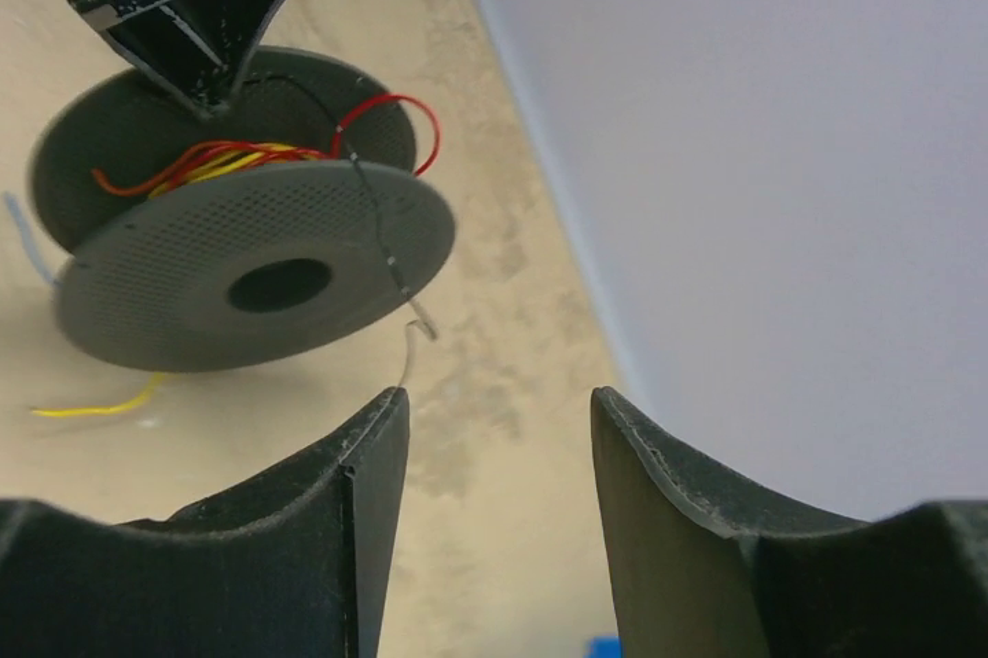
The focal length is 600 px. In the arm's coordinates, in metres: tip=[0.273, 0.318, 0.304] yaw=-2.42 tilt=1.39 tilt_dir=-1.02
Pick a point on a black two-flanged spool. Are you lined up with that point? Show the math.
Black two-flanged spool: pixel (226, 274)
Spot straight below the gripper: (161, 514)
Gap right in the image ≈ -0.029 m (measured parallel to the ground, though from here the point appears right of the landing spot)
Gap up in the image ≈ 0.093 m
Image right, in the arm's axes = (cos(yaw), sin(yaw)) = (cos(-2.42), sin(-2.42)) = (-0.751, -0.661)
Image up, in the arm's axes = (-sin(yaw), cos(yaw)) = (0.661, -0.751)
Move = gap right × image right + gap up × image up = -0.029 × (-0.751, -0.661) + 0.093 × (0.661, -0.751) = (0.083, -0.051) m
Goal = tip + move = (0.273, 0.318) + (0.083, -0.051) = (0.356, 0.267) m
Distance to move = √(0.083² + (-0.051)²) = 0.097 m
Lined up (within 0.02 m)? 0.097 ≥ 0.02, so no
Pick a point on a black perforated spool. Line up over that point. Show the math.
Black perforated spool: pixel (165, 307)
Spot straight below the gripper: (161, 514)
Gap right in the image ≈ -0.044 m
Gap up in the image ≈ 0.081 m
Image right, in the arm's axes = (cos(yaw), sin(yaw)) = (cos(-2.42), sin(-2.42)) = (-0.751, -0.661)
Image up, in the arm's axes = (-sin(yaw), cos(yaw)) = (0.661, -0.751)
Move = gap right × image right + gap up × image up = -0.044 × (-0.751, -0.661) + 0.081 × (0.661, -0.751) = (0.087, -0.032) m
Goal = tip + move = (0.273, 0.318) + (0.087, -0.032) = (0.360, 0.286) m
Distance to move = √(0.087² + (-0.032)²) = 0.093 m
Lined up to begin with (within 0.02 m)? 0.093 ≥ 0.02, so no
